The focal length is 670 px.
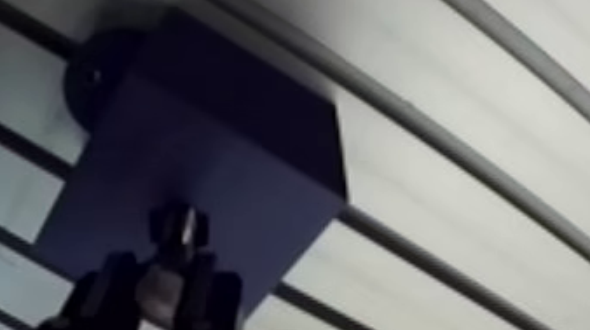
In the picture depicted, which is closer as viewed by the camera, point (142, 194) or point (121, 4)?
point (142, 194)

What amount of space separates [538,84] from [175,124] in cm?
14.8

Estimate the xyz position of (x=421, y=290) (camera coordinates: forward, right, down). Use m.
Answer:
(0.303, 0.059, 0.058)

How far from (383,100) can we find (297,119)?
2.13 inches

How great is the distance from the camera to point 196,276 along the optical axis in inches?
6.13

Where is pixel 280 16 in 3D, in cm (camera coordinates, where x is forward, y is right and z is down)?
(24.2, -0.5, -5.4)

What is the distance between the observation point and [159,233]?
0.20m

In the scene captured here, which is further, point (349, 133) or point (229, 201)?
point (349, 133)

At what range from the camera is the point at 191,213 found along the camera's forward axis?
198mm

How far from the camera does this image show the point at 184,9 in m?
0.24

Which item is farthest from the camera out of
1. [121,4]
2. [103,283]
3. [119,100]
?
[121,4]

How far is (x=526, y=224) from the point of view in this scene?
28.5 centimetres

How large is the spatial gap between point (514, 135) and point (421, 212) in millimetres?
52

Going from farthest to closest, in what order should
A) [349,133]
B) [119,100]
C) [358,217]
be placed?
1. [358,217]
2. [349,133]
3. [119,100]

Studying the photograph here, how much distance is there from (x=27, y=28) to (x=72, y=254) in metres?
0.10

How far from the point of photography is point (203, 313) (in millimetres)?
142

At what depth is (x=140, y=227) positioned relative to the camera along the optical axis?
203mm

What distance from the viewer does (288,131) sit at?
213mm

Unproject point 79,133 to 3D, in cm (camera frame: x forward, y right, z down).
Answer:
(26.5, -8.8, -1.4)

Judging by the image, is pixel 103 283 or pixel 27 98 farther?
pixel 27 98

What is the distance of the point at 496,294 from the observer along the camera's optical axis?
0.997ft

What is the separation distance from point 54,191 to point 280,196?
0.419ft

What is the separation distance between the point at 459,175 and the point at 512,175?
0.092 feet
